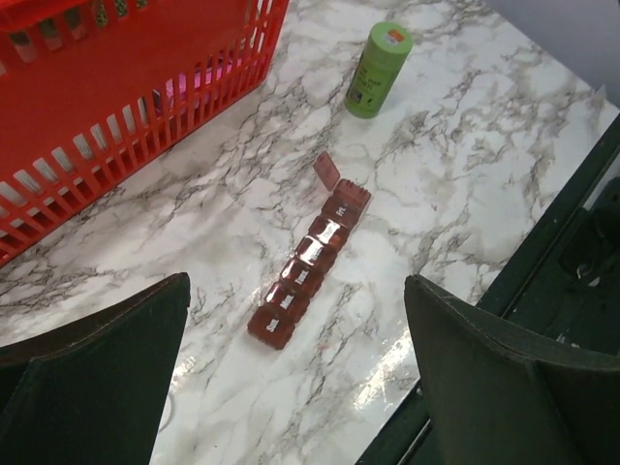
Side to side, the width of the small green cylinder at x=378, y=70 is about 46mm.
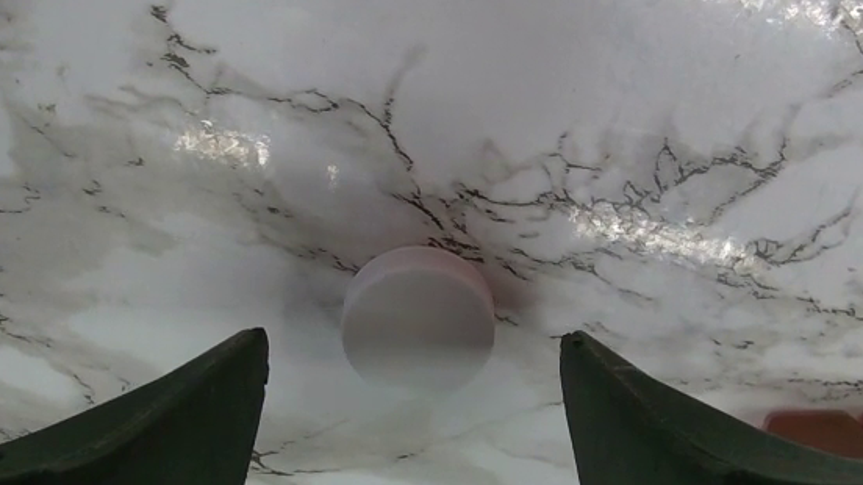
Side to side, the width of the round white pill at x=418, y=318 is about 38mm.
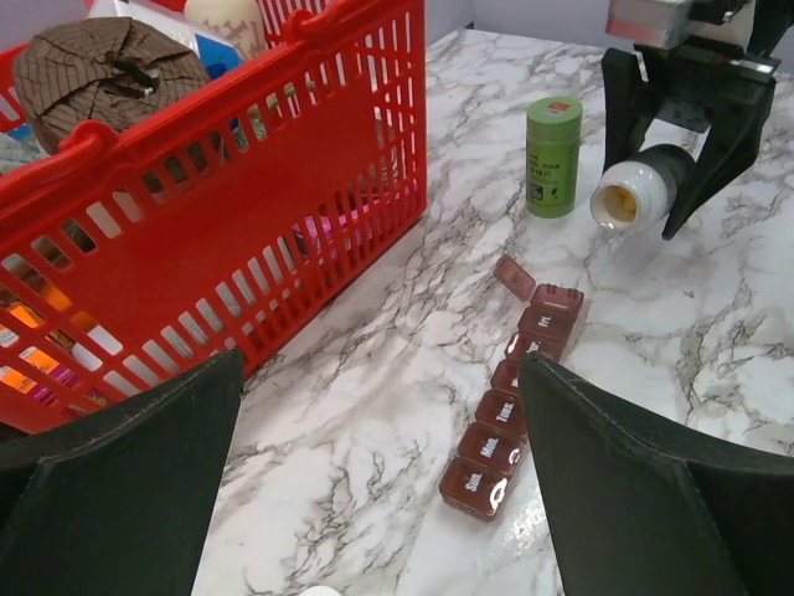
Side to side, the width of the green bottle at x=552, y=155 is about 48mm.
